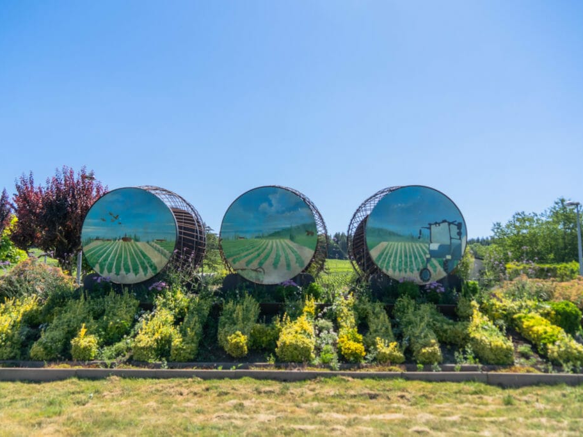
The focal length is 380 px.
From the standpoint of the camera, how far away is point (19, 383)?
591cm

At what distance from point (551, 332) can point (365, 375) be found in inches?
143

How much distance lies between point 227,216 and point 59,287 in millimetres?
4546

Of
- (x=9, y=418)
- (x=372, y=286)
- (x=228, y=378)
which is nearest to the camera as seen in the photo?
(x=9, y=418)

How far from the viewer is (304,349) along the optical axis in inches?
256

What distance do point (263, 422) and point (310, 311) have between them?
3.78m

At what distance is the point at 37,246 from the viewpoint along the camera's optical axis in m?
13.1

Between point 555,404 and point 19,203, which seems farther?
point 19,203

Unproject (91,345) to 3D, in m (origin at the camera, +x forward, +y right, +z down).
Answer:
(6.69, -3.58, 2.28)

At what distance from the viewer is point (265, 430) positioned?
431 cm

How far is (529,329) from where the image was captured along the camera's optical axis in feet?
23.5

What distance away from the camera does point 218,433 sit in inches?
166

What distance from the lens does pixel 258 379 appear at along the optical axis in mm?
5983

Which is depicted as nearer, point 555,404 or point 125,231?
point 555,404

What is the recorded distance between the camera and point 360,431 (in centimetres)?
428

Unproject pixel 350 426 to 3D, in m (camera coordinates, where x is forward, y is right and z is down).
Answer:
(4.42, 0.68, 2.42)

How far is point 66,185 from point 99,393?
9.75 metres

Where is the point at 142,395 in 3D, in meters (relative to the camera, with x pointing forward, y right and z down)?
(5.35, -2.12, 2.53)

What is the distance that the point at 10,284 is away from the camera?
391 inches

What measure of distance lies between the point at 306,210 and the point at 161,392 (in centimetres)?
583

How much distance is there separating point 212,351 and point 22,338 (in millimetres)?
3725

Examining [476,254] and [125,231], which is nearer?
[125,231]

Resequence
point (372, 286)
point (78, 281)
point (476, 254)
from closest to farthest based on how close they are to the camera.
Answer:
point (372, 286) → point (78, 281) → point (476, 254)
